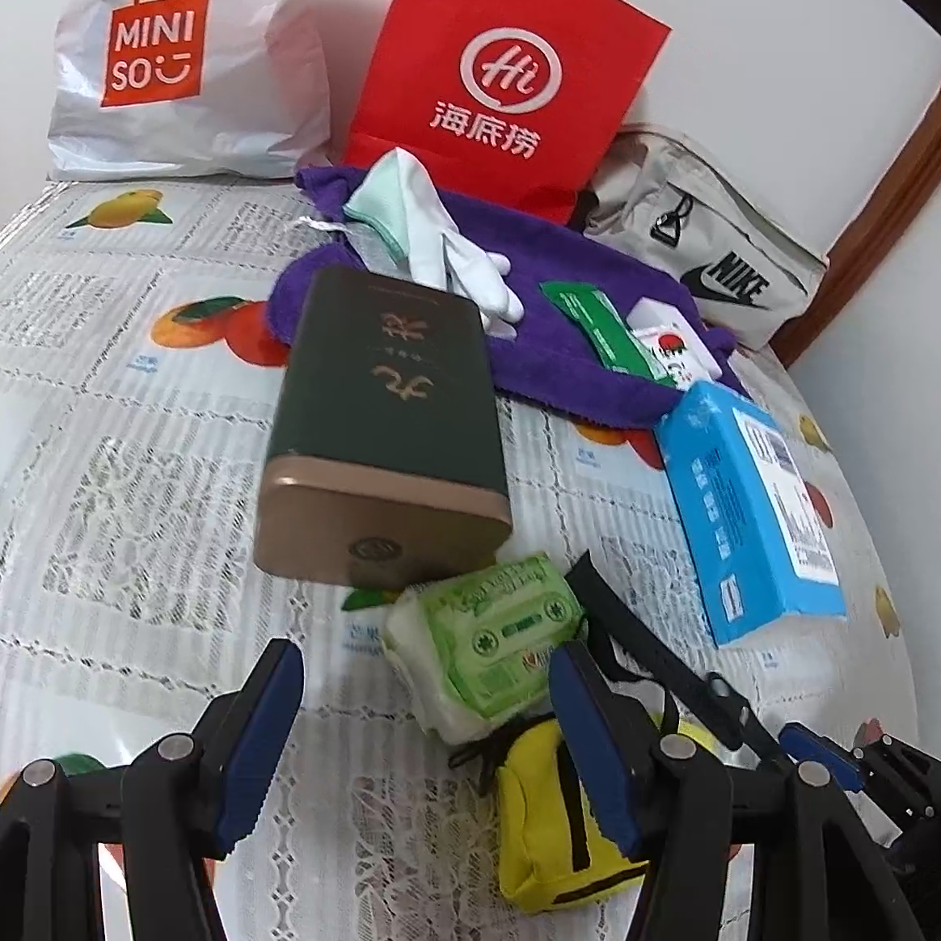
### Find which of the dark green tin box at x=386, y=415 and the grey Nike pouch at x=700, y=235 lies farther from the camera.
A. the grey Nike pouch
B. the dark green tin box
A

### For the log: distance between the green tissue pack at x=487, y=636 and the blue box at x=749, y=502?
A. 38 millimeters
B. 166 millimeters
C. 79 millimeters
B

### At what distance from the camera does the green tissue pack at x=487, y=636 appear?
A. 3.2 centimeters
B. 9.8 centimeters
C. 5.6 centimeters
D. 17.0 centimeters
D

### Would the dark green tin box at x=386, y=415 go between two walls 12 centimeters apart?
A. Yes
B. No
A

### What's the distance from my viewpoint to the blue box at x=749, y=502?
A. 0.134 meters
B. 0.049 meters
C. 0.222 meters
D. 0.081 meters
C

